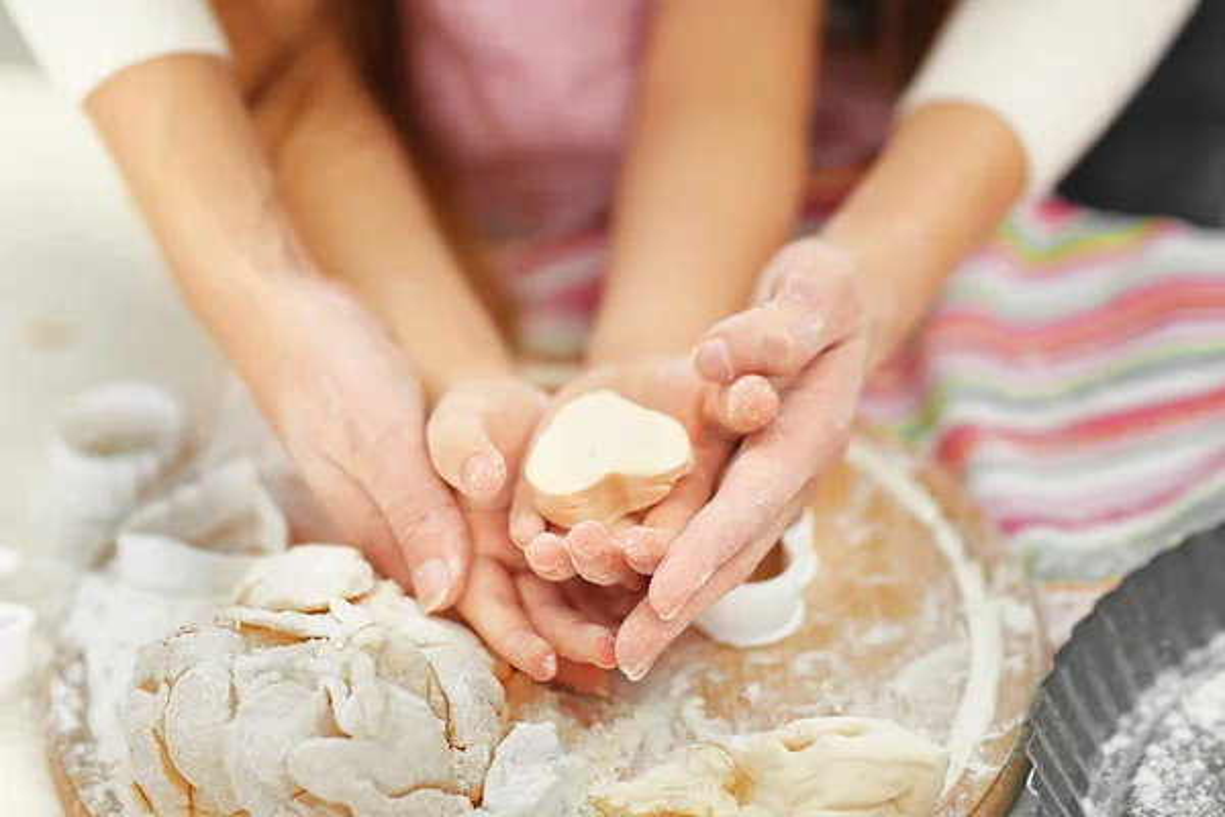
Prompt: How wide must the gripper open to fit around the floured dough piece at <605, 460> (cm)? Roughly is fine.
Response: The floured dough piece at <605, 460> is approximately 5 cm in width.

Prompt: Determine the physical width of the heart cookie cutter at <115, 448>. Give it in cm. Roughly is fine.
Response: Measured across, the heart cookie cutter at <115, 448> comes to 6 cm.

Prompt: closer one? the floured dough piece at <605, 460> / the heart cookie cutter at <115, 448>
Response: In this photo, of the floured dough piece at <605, 460> and the heart cookie cutter at <115, 448>, the one closer to the camera is the floured dough piece.

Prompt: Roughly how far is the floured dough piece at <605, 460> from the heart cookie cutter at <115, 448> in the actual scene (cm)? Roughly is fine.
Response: The estimated distance from the heart cookie cutter at <115, 448> to the floured dough piece at <605, 460> is 26 cm.

